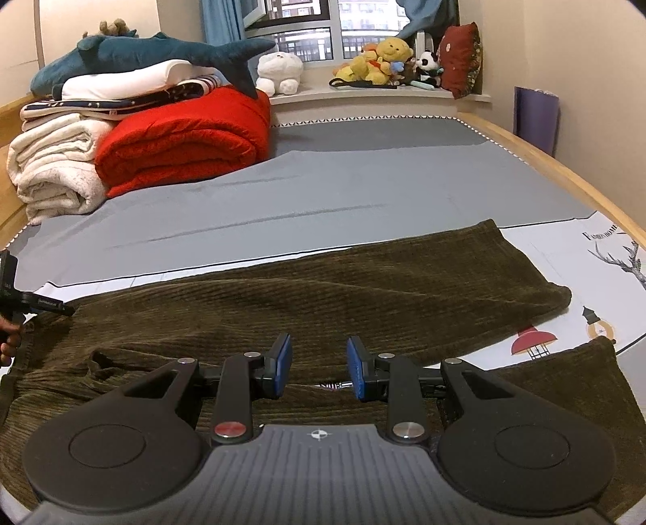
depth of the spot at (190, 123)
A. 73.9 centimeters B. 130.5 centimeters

A. 73.9 centimeters

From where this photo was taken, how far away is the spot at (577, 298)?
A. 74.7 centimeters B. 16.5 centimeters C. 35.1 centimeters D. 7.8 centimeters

C. 35.1 centimeters

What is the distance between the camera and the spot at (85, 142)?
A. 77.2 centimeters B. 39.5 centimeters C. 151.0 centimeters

A. 77.2 centimeters

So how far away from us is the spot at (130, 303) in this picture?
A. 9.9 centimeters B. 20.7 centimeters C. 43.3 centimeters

C. 43.3 centimeters

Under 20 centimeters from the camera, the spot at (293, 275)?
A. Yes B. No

B. No

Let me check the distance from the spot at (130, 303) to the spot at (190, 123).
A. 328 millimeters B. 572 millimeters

B. 572 millimeters

